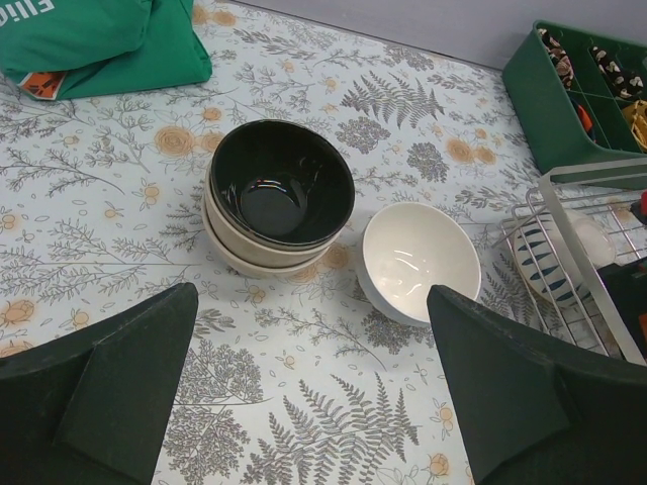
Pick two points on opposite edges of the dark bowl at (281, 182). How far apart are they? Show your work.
Physical span: about 11.0 cm
Opposite edges: (216, 151), (348, 217)
Span in pixels = sqrt((348 - 216)^2 + (217 - 151)^2) = 148 px
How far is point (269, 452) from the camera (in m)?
0.313
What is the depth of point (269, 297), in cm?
36.7
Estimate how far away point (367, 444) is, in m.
0.337
